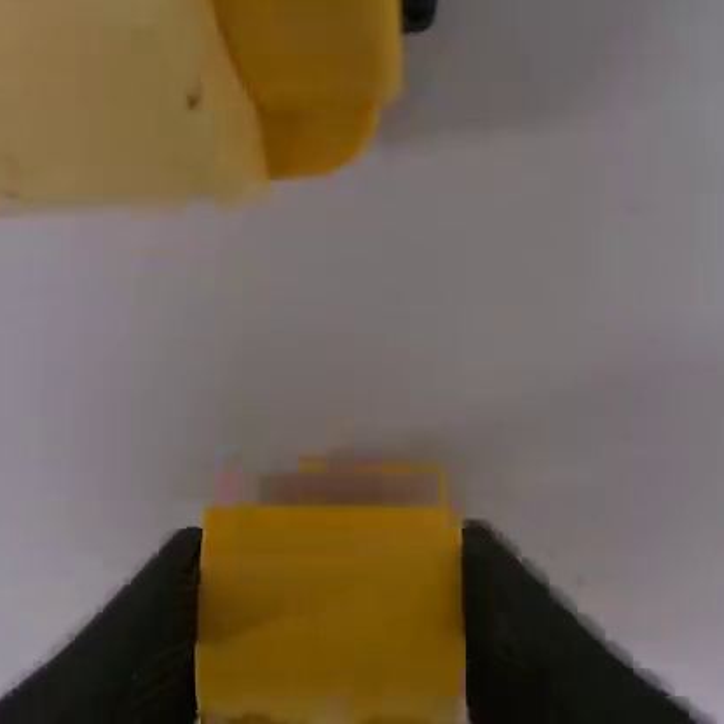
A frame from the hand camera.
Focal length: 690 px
The yellow block is at a depth of 7.9 cm.
